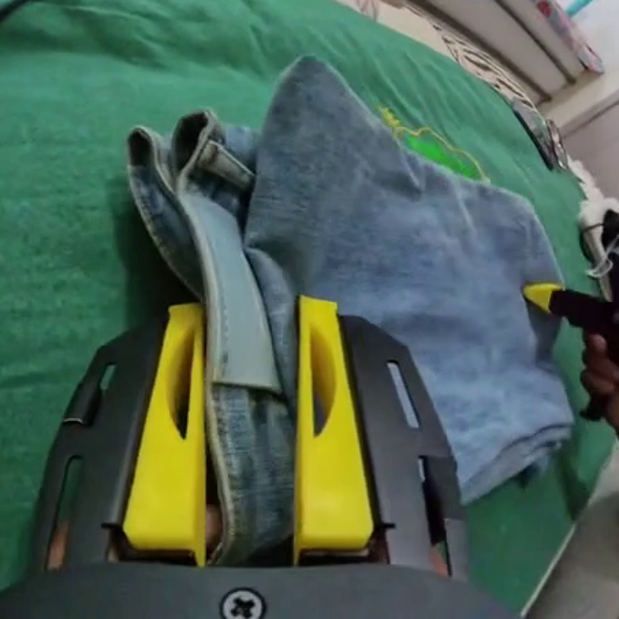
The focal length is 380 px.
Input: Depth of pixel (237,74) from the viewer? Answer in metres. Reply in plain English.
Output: Pixel (237,74) has a depth from the camera of 0.297 m.
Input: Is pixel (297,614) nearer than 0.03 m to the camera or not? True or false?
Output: False.
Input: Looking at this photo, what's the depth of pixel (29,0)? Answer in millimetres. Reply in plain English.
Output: The range from the camera to pixel (29,0) is 187 mm.
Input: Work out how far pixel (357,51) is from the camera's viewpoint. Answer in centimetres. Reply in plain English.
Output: The camera sees pixel (357,51) at a depth of 41.3 cm.
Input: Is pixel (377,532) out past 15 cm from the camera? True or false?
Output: False.
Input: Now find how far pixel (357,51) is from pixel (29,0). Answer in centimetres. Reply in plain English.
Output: The direct distance between pixel (29,0) and pixel (357,51) works out to 36.1 cm.
